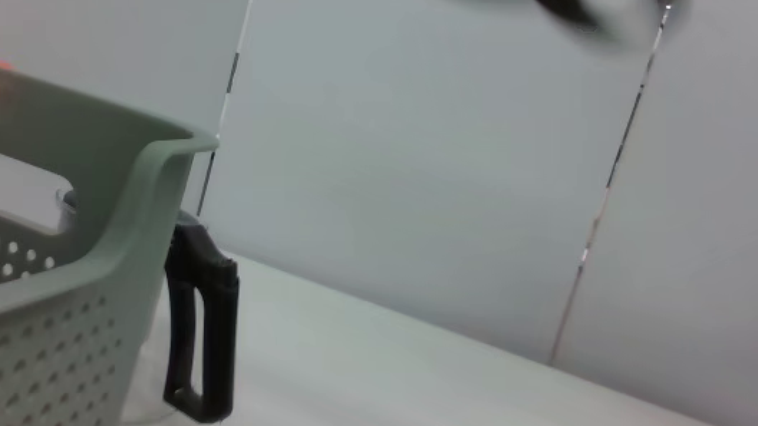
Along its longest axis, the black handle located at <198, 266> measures 10.9cm.
